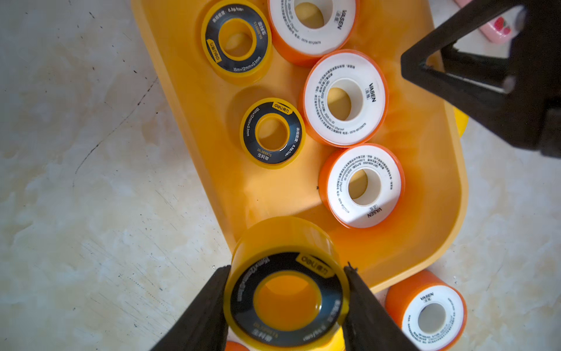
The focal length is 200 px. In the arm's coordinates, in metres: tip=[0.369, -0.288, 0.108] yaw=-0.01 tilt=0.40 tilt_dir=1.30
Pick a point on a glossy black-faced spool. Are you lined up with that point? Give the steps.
Glossy black-faced spool: pixel (282, 240)
Spot straight below the gripper: (282, 281)
Error right in the image ≈ -0.002 m
Error up in the image ≈ 0.028 m
Image right, in the arm's axes = (cos(yaw), sin(yaw)) = (cos(-0.01), sin(-0.01)) = (1.000, -0.010)
Image up, in the arm's axes = (-sin(yaw), cos(yaw)) = (0.010, 1.000)
Move = error right × image right + error up × image up = -0.002 × (1.000, -0.010) + 0.028 × (0.010, 1.000) = (-0.002, 0.028) m
Goal = tip + move = (0.369, -0.288) + (-0.002, 0.028) = (0.367, -0.260) m
Distance to move = √((-0.002)² + 0.028²) = 0.028 m
Lined up (within 0.02 m)? 0.028 ≥ 0.02, so no
